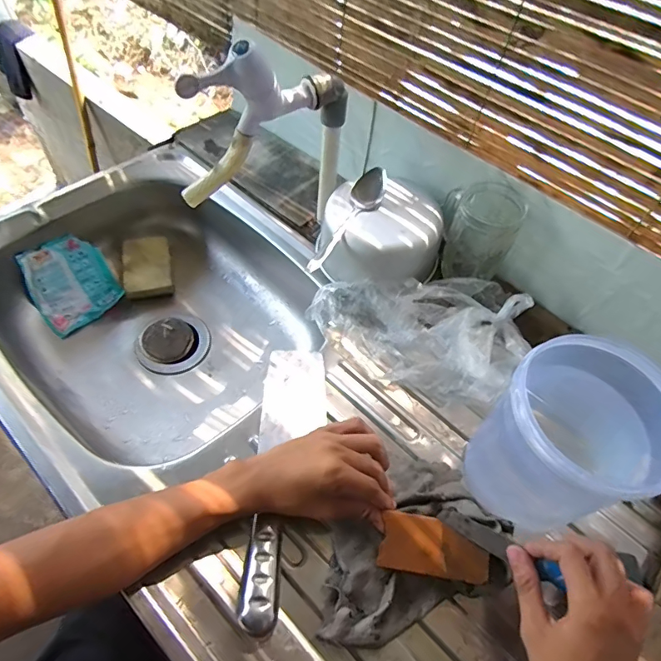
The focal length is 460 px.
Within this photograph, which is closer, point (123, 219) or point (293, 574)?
point (293, 574)

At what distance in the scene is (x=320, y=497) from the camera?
0.410 meters

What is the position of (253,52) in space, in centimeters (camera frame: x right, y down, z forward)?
(-6.9, -25.0, 41.7)

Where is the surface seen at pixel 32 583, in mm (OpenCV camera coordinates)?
(-225, 191, 350)

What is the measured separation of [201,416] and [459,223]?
413 millimetres

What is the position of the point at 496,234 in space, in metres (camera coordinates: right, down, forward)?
(0.188, -0.109, 0.526)

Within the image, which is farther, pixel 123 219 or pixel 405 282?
pixel 123 219

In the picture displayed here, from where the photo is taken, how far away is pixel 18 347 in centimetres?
61.4

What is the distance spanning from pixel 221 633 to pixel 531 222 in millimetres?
528

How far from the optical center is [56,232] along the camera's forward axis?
67.2 cm

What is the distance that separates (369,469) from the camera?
16.51 inches

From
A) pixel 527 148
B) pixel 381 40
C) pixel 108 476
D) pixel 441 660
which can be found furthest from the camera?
pixel 381 40

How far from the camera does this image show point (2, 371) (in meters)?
0.521

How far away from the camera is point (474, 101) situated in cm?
66.6

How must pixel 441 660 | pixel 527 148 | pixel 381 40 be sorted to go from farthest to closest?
1. pixel 381 40
2. pixel 527 148
3. pixel 441 660

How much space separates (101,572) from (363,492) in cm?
22.1

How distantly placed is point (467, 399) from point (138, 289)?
0.514 m

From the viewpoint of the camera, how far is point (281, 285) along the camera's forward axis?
2.457 ft

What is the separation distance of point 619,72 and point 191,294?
64.2 cm

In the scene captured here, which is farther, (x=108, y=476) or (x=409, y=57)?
(x=409, y=57)

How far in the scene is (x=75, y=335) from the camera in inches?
26.73

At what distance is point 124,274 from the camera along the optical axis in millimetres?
716

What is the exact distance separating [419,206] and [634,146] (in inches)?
10.46
